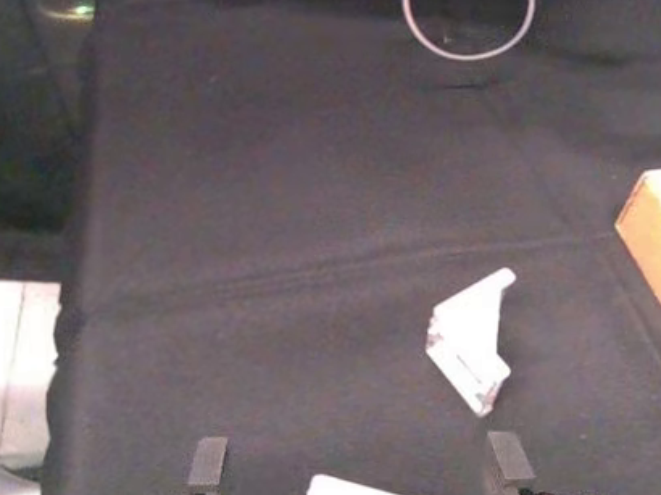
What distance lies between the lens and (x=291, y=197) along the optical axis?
33.9cm

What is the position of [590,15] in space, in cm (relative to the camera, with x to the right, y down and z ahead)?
(18.9, -16.9, 46.2)

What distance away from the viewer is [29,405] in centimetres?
103.1

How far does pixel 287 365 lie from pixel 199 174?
0.125 m

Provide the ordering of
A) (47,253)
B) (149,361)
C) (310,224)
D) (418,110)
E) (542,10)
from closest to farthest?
(149,361), (310,224), (418,110), (542,10), (47,253)

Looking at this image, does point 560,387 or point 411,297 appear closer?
point 560,387

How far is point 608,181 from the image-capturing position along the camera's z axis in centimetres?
35.9

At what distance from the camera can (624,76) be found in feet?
1.377

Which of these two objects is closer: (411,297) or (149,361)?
(149,361)

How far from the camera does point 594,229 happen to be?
336 millimetres

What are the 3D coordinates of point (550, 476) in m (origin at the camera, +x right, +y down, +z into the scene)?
(0.087, 0.091, 0.256)

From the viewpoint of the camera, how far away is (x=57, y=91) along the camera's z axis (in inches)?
38.77

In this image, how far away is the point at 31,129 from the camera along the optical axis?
1.041 meters

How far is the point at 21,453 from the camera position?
98.5 centimetres

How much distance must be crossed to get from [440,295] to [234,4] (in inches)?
10.71

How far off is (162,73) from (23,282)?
921 mm

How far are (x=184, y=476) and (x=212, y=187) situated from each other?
15.3 centimetres

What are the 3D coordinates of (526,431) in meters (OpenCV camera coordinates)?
(0.081, 0.076, 0.266)

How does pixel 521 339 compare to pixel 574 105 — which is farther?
pixel 574 105

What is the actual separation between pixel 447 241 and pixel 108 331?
0.559 ft

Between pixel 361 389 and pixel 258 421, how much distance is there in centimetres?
4.6

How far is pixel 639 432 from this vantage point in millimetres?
269

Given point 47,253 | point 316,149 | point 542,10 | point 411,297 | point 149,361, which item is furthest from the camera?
point 47,253
